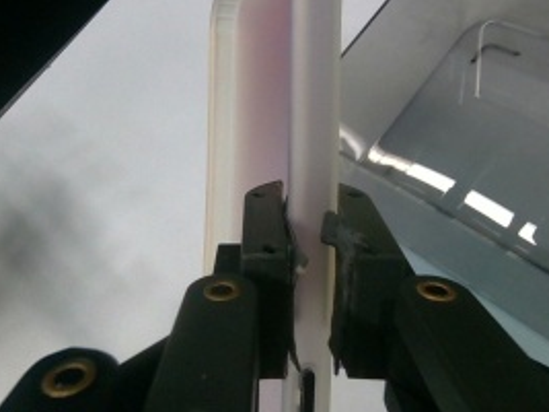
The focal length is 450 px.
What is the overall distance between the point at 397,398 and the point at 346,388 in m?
0.19

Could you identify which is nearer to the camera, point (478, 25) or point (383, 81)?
point (383, 81)

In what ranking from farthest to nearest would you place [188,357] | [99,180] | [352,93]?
1. [99,180]
2. [352,93]
3. [188,357]

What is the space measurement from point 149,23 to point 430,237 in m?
0.32

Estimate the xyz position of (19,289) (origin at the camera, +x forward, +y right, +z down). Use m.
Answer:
(0.344, -0.201, 0.066)

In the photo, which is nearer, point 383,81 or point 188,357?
point 188,357

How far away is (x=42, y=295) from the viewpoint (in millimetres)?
335

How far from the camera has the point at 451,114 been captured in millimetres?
289

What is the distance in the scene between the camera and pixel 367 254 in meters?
0.08

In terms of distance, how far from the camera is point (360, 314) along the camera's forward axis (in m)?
0.08

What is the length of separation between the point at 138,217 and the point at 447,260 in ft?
0.71

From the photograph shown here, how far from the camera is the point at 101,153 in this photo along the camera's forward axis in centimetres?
37.0

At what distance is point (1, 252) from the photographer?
365 millimetres

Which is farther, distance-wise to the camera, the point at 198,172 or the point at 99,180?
the point at 99,180

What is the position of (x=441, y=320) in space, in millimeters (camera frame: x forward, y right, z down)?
(66, 24, 17)

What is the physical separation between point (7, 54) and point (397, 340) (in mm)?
994

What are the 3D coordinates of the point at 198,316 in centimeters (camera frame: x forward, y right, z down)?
(6.7, -1.1, 1.6)

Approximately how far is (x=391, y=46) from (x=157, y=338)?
229 millimetres

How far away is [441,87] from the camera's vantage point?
11.72 inches

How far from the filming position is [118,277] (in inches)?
12.58

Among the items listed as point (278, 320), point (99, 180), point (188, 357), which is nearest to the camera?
point (188, 357)

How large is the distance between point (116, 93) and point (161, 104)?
0.174 feet

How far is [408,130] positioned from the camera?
0.963 ft
